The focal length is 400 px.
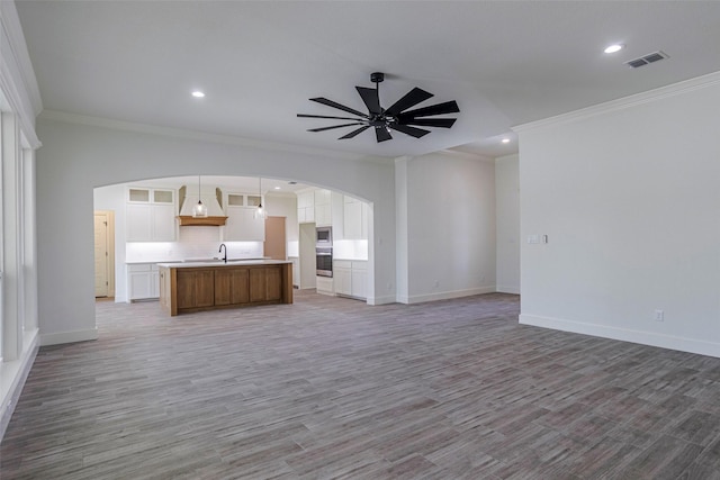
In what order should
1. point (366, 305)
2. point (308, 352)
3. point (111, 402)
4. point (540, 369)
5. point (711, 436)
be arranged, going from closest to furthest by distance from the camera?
point (711, 436), point (111, 402), point (540, 369), point (308, 352), point (366, 305)

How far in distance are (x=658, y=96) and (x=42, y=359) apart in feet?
25.0

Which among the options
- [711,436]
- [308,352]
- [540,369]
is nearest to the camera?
[711,436]

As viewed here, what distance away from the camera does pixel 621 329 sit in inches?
196

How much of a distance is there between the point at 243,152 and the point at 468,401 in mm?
5192

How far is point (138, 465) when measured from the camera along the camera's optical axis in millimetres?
2301

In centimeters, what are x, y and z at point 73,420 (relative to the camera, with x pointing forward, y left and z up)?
(289, 208, -131)

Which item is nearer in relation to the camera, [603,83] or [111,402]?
[111,402]

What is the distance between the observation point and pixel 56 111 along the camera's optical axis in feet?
16.8

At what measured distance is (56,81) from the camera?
13.7 feet

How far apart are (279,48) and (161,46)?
1011 millimetres

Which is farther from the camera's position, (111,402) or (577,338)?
(577,338)

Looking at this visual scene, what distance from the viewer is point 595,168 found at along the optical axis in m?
5.24

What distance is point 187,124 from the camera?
5.68 m

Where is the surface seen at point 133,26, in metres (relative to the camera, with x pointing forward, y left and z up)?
(3.12, 1.78, 1.68)

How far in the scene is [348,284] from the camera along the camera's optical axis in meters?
9.19

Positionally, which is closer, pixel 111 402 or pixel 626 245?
pixel 111 402

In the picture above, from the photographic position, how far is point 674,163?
14.9 feet

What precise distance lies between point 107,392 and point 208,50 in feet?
10.2

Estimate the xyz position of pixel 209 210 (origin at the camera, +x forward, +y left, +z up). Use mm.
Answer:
(10328, 3894, 758)

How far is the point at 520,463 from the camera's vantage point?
2289 mm

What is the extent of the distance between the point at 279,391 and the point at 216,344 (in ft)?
6.46

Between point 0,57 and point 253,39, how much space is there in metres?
1.74
